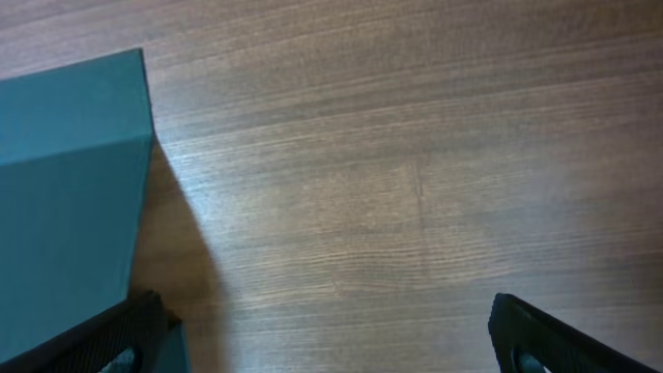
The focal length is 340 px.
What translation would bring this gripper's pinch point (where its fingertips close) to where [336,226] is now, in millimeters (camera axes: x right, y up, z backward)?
(7, 1, -182)

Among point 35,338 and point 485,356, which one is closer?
point 35,338

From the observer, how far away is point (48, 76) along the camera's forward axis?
304mm

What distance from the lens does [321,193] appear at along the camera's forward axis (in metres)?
0.278

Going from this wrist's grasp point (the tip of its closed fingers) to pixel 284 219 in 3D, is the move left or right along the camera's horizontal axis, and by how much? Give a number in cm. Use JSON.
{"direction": "left", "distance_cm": 3.7}

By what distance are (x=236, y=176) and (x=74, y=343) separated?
0.228 m

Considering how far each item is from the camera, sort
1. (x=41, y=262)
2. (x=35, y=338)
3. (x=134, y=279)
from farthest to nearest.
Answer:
(x=134, y=279)
(x=41, y=262)
(x=35, y=338)

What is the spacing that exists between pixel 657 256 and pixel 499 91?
170 millimetres

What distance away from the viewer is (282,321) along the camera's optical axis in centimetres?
28.3

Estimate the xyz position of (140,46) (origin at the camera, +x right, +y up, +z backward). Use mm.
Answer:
(-167, 124, -295)

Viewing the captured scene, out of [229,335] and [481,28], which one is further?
[229,335]

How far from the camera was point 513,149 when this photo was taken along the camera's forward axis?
0.261 meters

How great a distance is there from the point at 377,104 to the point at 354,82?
26 mm

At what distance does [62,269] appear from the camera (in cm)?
24.4

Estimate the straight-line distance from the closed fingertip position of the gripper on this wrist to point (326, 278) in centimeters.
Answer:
18.8

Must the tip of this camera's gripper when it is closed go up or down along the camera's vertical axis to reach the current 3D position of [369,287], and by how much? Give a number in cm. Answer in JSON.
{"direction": "down", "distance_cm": 4.8}

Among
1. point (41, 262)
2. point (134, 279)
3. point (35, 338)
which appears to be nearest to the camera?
point (35, 338)

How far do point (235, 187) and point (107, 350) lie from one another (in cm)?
22.0

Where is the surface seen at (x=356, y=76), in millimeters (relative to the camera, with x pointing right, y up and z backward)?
(23, 89, -274)

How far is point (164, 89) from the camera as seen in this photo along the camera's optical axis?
293mm

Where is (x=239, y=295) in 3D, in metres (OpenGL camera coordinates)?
(-0.076, -0.094, -0.287)

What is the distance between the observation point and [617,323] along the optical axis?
9.97 inches

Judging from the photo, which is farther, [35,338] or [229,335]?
[229,335]

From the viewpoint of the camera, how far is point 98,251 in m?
0.246

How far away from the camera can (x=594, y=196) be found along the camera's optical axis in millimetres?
255

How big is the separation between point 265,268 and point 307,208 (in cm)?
6.2

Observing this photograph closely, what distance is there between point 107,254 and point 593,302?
1.206 ft
